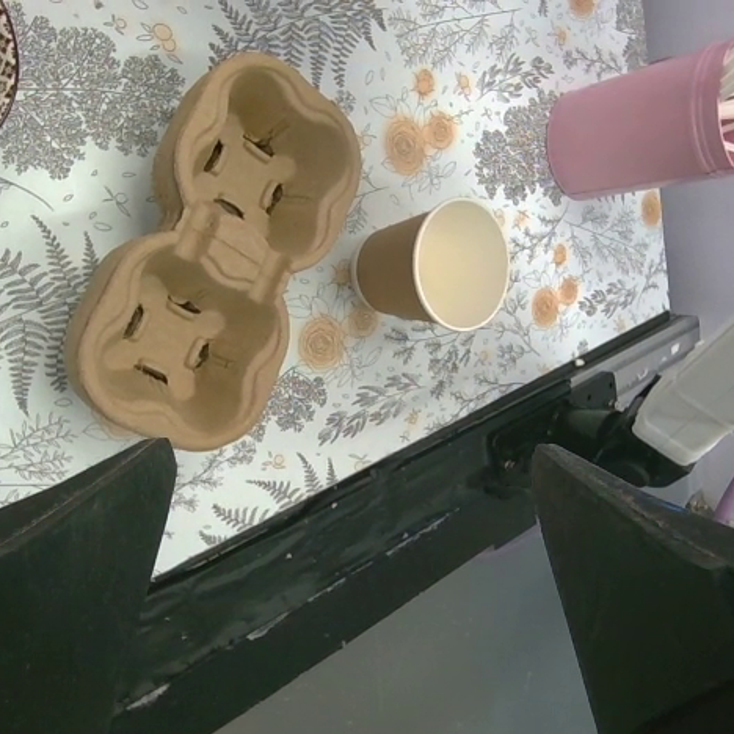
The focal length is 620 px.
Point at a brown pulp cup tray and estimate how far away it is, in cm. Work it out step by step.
Position in the image: (178, 330)
Opposite edges: (136, 432), (300, 76)
Span in pixels = √((300 - 136)² + (432 - 76)²) = 392 px
Real span ≈ 21.3 cm
Depth = focal length · real span / span in pixels = 620 · 21.3 / 392 = 33.7 cm
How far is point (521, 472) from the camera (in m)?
0.591
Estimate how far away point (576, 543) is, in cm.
12.0
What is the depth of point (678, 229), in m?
0.748
